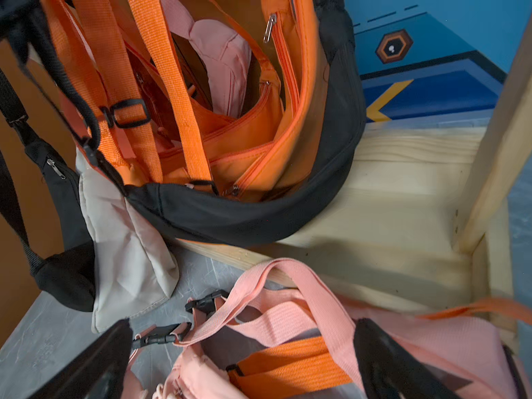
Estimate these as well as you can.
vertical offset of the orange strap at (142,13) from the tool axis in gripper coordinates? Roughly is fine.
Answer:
13 cm up
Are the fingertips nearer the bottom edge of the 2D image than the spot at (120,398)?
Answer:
no
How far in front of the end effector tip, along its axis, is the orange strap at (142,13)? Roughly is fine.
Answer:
15 cm
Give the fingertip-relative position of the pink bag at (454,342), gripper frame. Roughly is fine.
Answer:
15 cm to the right, 7 cm down, 4 cm forward
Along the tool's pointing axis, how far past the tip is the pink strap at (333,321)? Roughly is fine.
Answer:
9 cm
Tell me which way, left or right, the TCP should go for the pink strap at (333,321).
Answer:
right
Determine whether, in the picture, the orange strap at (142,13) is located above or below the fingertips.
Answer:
above
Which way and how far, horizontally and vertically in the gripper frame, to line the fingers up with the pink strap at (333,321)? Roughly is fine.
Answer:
8 cm to the right, 11 cm down
